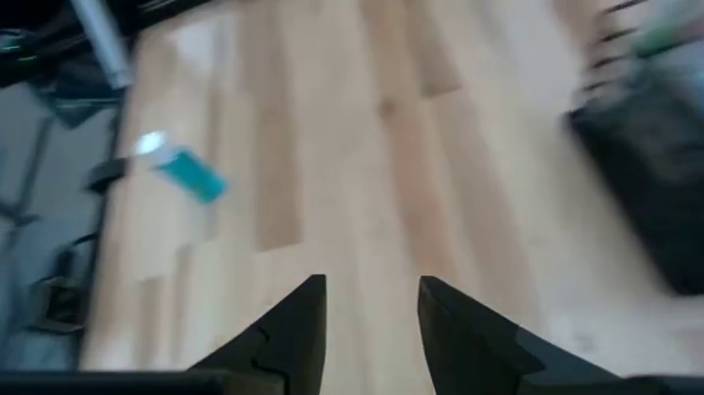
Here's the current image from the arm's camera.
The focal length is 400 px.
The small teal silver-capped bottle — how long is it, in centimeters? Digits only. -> 9.2
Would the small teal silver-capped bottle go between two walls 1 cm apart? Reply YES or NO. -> NO.
